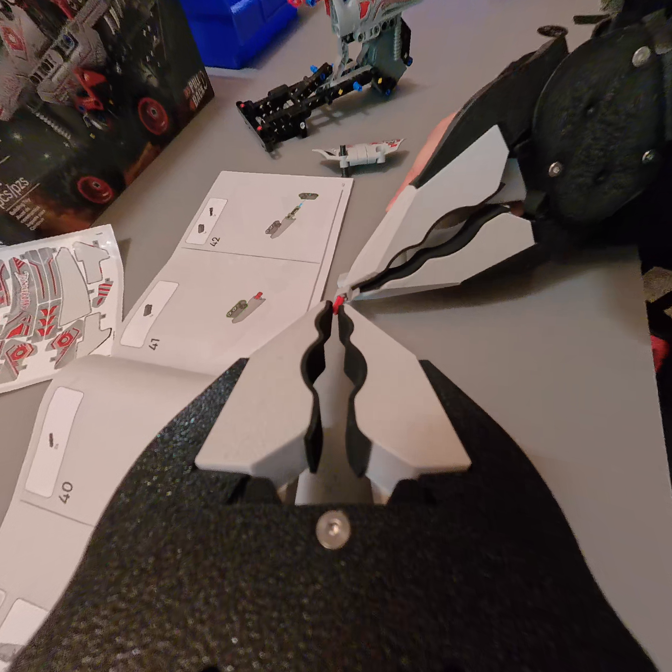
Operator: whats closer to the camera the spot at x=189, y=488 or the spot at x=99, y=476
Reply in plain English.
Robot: It looks like the spot at x=189, y=488 is nearer.
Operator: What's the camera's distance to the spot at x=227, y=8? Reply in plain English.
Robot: I'd say 12.0 inches.
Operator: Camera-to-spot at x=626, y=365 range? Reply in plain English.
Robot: That's 6.4 inches.
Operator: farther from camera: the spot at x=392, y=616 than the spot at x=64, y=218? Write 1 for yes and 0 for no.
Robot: 0
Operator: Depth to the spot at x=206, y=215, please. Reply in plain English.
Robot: About 9.6 inches.
